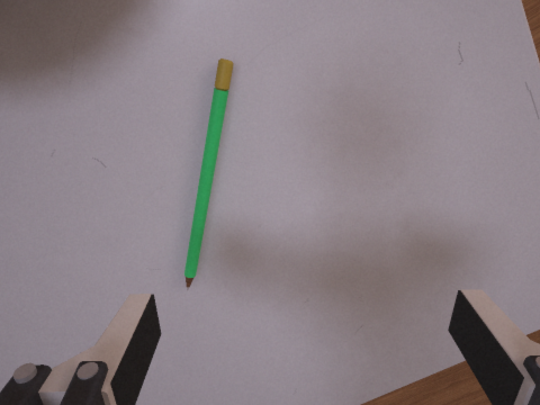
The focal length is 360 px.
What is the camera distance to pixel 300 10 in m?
0.17

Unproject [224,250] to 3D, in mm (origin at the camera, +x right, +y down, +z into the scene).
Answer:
(-28, 29, 221)

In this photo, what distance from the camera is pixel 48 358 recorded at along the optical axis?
0.26 metres

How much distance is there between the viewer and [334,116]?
0.19 m

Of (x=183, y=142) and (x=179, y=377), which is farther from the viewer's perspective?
(x=179, y=377)

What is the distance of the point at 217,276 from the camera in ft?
0.75

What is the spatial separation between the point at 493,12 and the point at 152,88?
0.17 meters

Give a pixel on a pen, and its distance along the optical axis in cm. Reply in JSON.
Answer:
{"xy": [208, 165], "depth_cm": 19.0}

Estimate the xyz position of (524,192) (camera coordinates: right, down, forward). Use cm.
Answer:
(14.7, -0.5, 20.6)

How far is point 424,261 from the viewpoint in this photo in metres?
0.23

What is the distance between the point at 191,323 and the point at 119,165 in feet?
0.38

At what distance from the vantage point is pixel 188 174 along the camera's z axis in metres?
0.20

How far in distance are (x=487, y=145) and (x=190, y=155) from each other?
0.16m

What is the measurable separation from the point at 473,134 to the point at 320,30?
0.10 m

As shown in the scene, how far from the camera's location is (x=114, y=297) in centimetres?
23.5

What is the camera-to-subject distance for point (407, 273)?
0.23 metres
